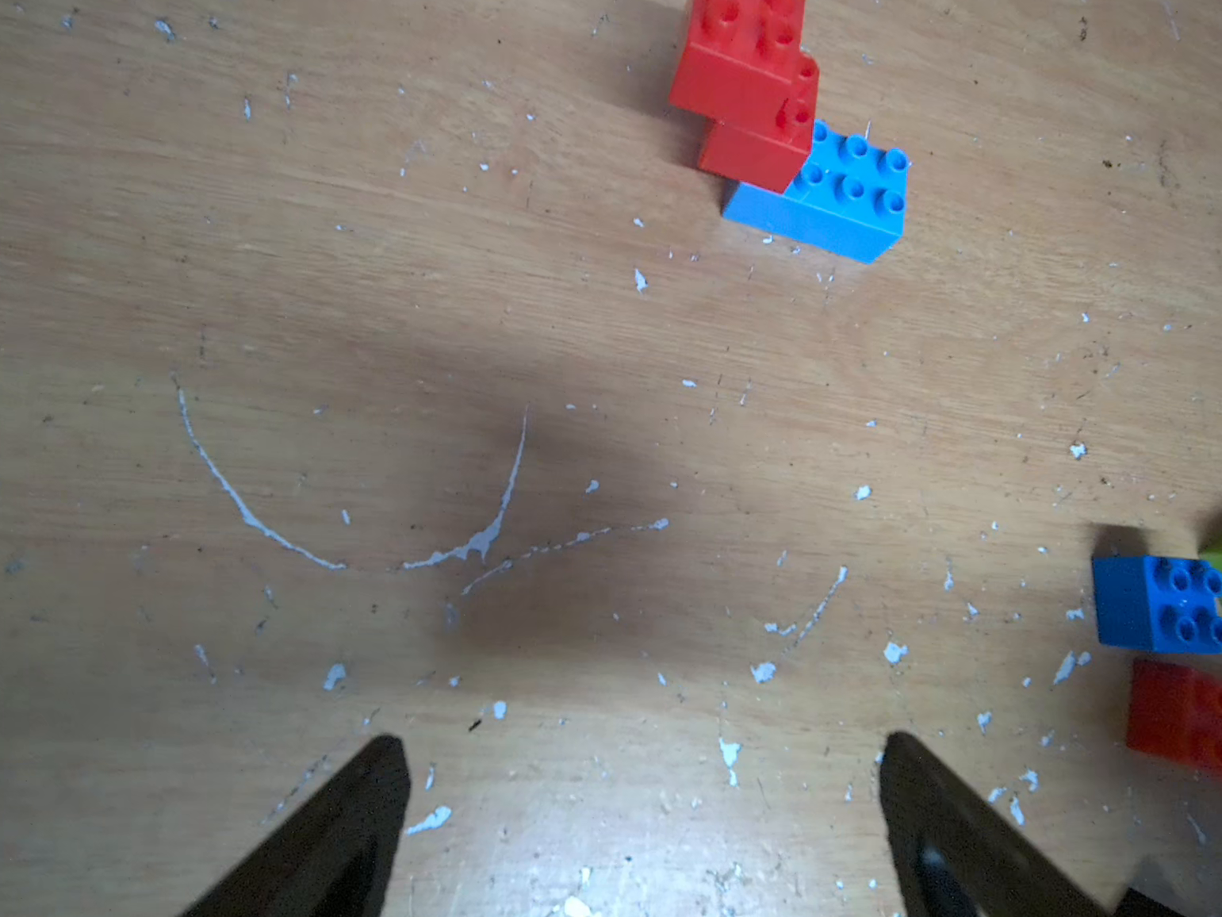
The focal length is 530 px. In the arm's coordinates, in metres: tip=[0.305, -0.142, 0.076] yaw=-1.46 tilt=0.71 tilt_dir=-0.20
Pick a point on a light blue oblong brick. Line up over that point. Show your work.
Light blue oblong brick: pixel (833, 200)
Where the gripper would land: (570, 682)
Gap right in the picture ≈ 0.087 m
Gap up in the picture ≈ 0.151 m
Picture right, in the arm's axes = (cos(yaw), sin(yaw)) = (cos(-1.46), sin(-1.46)) = (0.111, -0.994)
Picture up, in the arm's axes = (-sin(yaw), cos(yaw)) = (0.994, 0.111)
Move = gap right * picture right + gap up * picture up = 0.087 * (0.111, -0.994) + 0.151 * (0.994, 0.111) = (0.160, -0.070) m
New position = tip + move = (0.305, -0.142) + (0.160, -0.070) = (0.465, -0.212) m
Length of the move = sqrt(0.160^2 + (-0.070)^2) = 0.175 m
Already lined up (within 0.02 m)? 0.175 >= 0.02, so no
